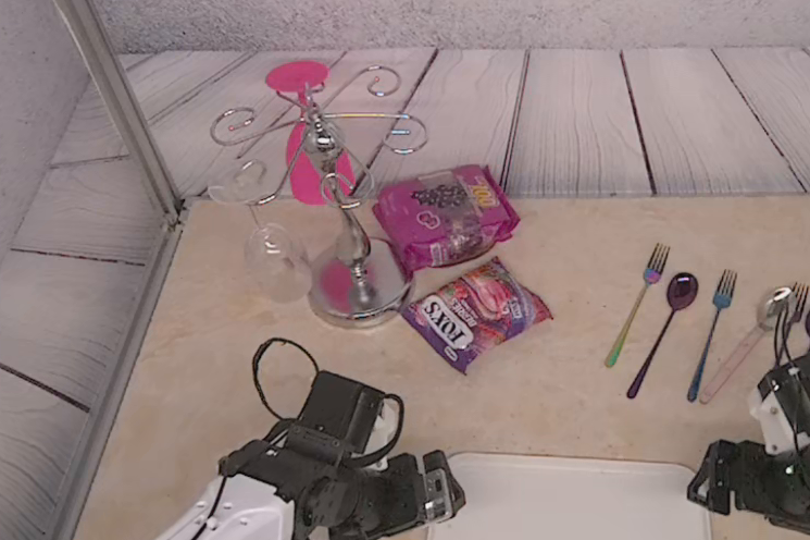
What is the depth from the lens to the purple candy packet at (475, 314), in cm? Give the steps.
Real span ≈ 14.3 cm
Edge pixels: (428, 343), (522, 286)
Span in the image = √((522 - 428)² + (343 - 286)²) = 110 px
Focal length ≈ 820 px
Depth = focal length · real span / span in the image = 820 · 14.3 / 110 = 106.6 cm
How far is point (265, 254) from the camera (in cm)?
93.1
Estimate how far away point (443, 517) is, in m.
0.767
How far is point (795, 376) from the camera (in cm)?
68.2
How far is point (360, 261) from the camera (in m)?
1.084
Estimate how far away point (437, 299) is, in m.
1.085
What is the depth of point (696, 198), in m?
1.257
